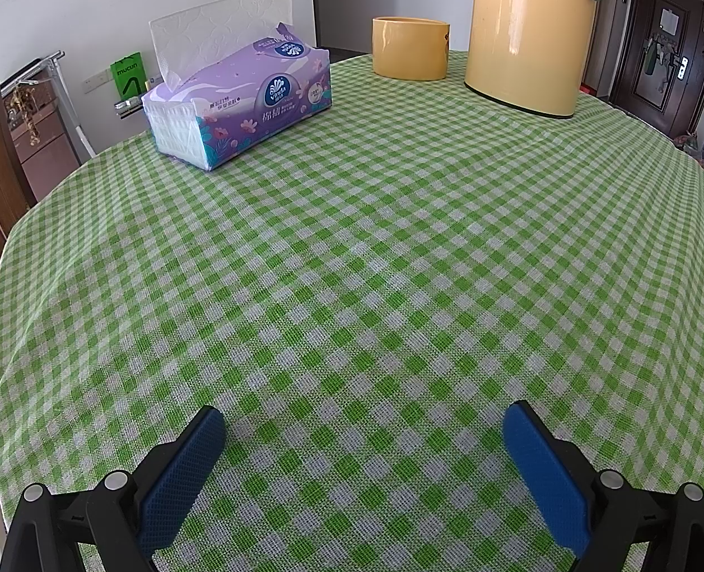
The squat yellow cup located at (409, 47) and the purple tissue pack located at (248, 109) sit about 8 inches from each other.
The camera depth at the round table located at (394, 249) is 6 inches.
For pixel (607, 301) versus the squat yellow cup located at (409, 47), closer to the camera is pixel (607, 301).
